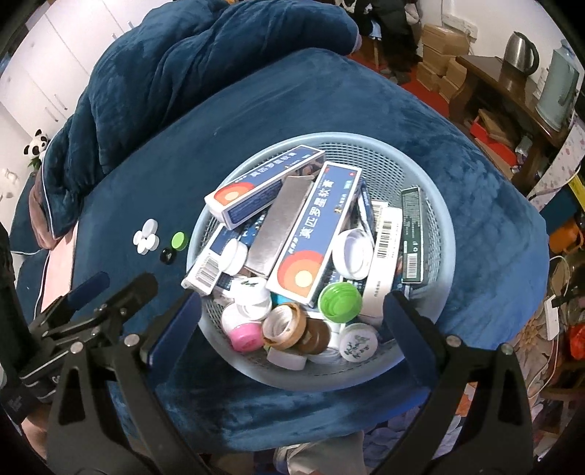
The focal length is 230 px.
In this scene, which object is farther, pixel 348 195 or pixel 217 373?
pixel 217 373

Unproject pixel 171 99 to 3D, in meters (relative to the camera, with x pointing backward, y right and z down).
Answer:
(-0.536, -0.365, -0.413)

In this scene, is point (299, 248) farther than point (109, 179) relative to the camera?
No

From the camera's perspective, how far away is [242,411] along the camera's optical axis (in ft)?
0.675

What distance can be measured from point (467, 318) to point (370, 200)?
0.170 metres

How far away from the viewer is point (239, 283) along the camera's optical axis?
0.184m

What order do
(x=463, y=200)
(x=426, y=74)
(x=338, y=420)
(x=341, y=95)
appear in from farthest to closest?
(x=426, y=74), (x=341, y=95), (x=463, y=200), (x=338, y=420)

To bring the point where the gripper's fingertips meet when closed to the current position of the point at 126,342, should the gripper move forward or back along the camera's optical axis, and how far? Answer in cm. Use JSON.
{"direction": "back", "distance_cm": 6.9}

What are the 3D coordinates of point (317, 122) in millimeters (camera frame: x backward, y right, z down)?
(-395, 53, -211)

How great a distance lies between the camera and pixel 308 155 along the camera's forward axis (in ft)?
0.754

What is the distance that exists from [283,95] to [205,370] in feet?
1.915

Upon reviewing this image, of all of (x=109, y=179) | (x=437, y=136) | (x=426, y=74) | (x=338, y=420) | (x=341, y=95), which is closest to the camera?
(x=338, y=420)

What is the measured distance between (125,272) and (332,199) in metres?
0.431

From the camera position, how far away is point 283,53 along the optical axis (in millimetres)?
593

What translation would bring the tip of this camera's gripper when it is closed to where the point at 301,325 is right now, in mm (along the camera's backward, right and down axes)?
(-29, 8, 33)

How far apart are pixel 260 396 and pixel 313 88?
0.603 metres

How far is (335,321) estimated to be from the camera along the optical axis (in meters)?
0.149

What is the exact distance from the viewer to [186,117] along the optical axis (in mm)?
582

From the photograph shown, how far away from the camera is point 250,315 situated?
175 mm

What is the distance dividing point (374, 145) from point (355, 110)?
0.207m

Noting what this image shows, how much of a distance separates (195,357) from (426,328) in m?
0.294

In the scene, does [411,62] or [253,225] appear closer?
[253,225]

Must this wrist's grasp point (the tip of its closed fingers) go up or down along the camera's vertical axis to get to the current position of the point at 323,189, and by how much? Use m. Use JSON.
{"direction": "up", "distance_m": 0.074}

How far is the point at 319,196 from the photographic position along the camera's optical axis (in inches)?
7.62

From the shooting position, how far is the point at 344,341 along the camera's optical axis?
0.486 ft

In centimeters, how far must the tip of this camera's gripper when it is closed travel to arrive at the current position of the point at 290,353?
6.6

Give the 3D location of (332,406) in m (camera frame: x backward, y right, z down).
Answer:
(-0.187, 0.047, 0.190)
